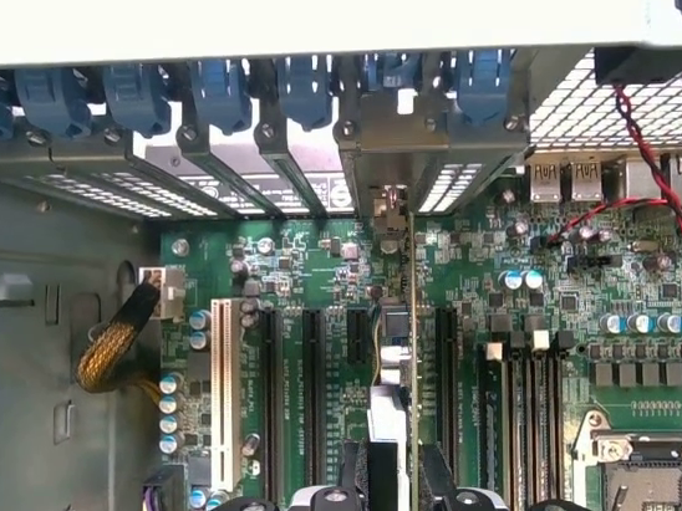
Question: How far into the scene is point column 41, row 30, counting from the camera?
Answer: It's 8.6 centimeters away.

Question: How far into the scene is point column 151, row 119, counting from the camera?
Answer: It's 11.9 centimeters away.

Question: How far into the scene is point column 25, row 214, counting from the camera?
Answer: It's 15.9 centimeters away.

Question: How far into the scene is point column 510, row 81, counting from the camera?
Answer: It's 12.1 centimeters away.

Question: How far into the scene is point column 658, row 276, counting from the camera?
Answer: It's 22.1 centimeters away.

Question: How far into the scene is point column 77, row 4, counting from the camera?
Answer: It's 8.6 centimeters away.

